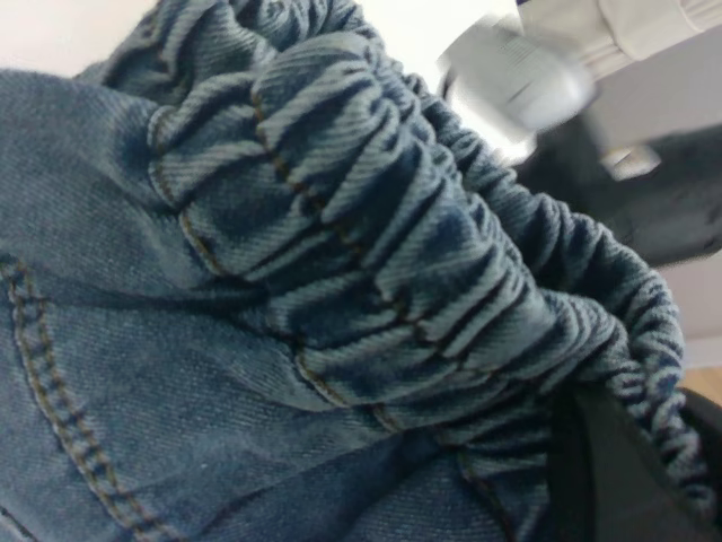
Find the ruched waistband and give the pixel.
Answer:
[429, 261]

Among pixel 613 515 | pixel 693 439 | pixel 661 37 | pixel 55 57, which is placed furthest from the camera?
pixel 661 37

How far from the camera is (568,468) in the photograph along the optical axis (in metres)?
0.10

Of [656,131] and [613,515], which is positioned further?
[656,131]

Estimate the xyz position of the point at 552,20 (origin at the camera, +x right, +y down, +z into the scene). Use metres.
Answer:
(0.295, -0.417, 1.123)

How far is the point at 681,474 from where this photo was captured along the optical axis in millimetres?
108

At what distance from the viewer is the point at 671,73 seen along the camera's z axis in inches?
50.54

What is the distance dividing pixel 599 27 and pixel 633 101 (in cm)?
31.5

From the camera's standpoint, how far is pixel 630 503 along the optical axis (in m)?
0.09

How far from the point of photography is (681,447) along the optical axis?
10.9 centimetres

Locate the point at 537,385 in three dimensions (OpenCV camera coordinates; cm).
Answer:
(2.9, 1.8, 12.0)

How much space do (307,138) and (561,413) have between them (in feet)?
0.19

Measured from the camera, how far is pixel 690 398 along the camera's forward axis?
11.4 centimetres

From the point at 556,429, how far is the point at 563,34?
3.670ft

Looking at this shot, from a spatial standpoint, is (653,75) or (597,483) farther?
(653,75)

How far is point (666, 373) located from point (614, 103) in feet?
4.50

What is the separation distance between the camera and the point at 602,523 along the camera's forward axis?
3.21 inches

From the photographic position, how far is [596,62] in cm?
111.2
